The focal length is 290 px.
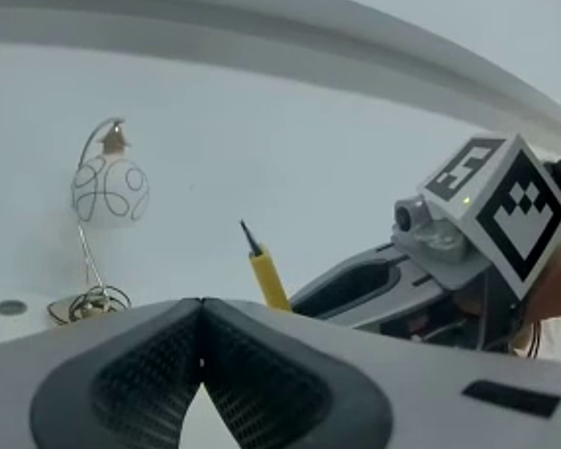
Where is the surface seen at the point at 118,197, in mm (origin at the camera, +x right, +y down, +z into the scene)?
(-241, -35, 400)

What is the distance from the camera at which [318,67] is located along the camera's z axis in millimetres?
704

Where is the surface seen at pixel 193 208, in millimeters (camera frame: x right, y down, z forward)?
(-197, -32, 657)

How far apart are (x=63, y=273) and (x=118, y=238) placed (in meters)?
0.16

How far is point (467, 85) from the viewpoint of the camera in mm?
969

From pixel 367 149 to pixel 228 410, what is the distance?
81.4 centimetres

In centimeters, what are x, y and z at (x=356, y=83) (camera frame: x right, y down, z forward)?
(22.0, -37.2, 76.1)

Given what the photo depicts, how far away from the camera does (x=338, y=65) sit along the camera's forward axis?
72.7 centimetres

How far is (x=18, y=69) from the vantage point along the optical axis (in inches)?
16.18

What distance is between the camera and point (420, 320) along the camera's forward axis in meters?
0.18

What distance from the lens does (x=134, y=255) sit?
628 mm

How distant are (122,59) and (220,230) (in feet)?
1.50

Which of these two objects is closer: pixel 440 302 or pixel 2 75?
pixel 440 302

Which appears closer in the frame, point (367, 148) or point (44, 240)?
point (44, 240)

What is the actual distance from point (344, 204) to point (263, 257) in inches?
26.11

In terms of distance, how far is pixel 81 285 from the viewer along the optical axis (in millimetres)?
597

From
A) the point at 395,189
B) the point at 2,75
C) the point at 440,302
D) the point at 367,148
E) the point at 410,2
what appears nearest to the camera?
the point at 440,302

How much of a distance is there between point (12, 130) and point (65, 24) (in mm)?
271

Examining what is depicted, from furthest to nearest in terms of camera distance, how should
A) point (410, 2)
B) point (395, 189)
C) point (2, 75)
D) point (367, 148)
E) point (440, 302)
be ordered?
point (395, 189), point (367, 148), point (410, 2), point (2, 75), point (440, 302)

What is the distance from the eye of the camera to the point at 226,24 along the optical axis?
579 mm

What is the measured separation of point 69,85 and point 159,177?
0.29 metres

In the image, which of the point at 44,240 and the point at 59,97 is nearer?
the point at 59,97

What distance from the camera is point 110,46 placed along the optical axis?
486 millimetres
